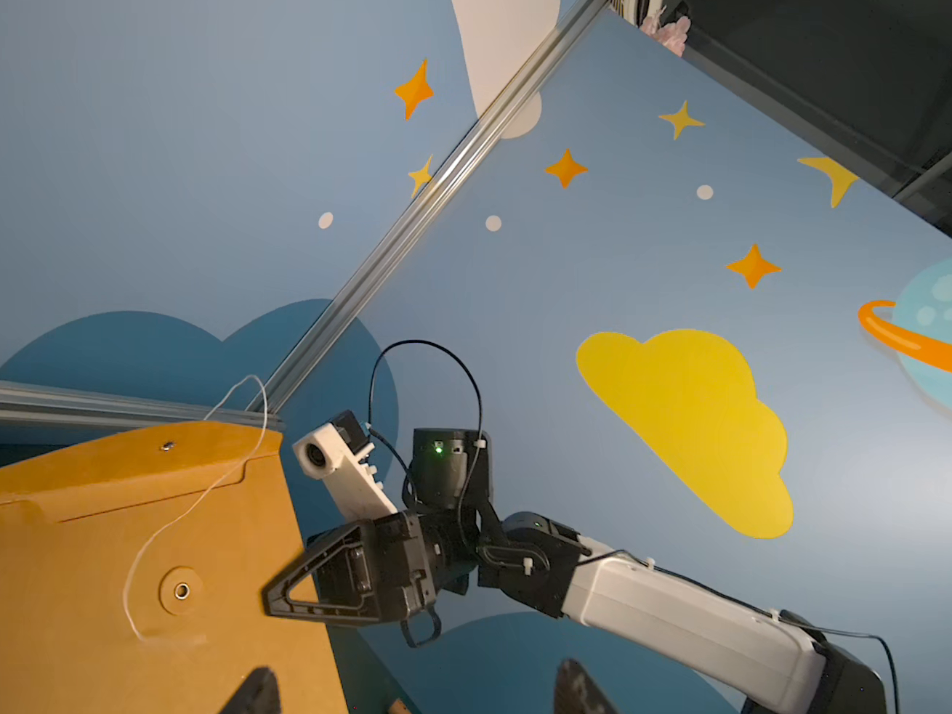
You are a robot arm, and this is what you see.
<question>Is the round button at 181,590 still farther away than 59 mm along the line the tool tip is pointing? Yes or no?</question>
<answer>Yes</answer>
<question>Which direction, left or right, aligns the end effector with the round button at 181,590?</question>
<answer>Left</answer>
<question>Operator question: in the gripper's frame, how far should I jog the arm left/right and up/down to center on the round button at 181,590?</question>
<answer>Left by 133 mm, then down by 128 mm</answer>
